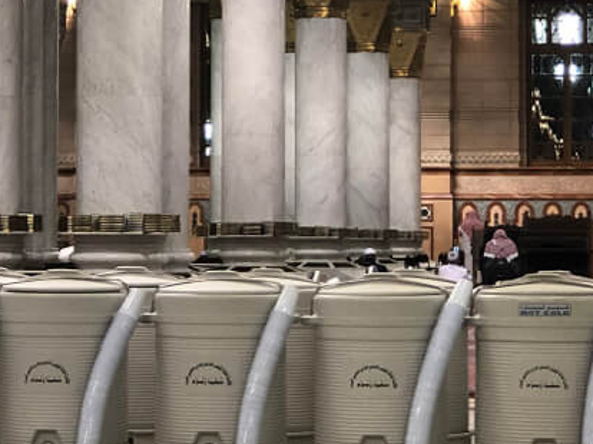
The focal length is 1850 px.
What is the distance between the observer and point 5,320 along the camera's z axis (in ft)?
19.5

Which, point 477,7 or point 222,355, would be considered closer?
point 222,355

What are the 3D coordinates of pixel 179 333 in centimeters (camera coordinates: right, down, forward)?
(-37, 35, 586)

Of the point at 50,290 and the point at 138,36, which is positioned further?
the point at 138,36

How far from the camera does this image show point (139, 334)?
6.38 m

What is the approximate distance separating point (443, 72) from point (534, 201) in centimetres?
336

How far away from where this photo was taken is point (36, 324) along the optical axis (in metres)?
5.91

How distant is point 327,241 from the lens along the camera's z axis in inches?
925

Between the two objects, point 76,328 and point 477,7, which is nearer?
point 76,328

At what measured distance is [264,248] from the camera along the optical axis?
19858 mm

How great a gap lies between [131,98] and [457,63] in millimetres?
25902

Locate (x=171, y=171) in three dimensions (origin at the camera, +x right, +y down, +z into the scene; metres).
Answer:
(-1.11, -0.45, 16.36)

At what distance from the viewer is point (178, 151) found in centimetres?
1658

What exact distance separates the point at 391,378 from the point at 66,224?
31920 millimetres

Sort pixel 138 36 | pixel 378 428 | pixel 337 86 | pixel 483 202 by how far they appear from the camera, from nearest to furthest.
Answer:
1. pixel 378 428
2. pixel 138 36
3. pixel 337 86
4. pixel 483 202

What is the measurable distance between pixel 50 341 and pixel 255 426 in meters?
0.71

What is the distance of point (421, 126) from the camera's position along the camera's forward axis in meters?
39.8

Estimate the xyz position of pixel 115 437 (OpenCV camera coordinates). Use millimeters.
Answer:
(-575, 681, 5921)

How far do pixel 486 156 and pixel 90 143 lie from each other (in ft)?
84.4

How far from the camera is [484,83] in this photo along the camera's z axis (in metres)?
39.9

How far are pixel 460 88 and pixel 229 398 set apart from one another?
3454 cm

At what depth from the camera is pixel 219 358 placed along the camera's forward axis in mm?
5815

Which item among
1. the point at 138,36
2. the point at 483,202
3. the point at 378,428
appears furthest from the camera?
the point at 483,202
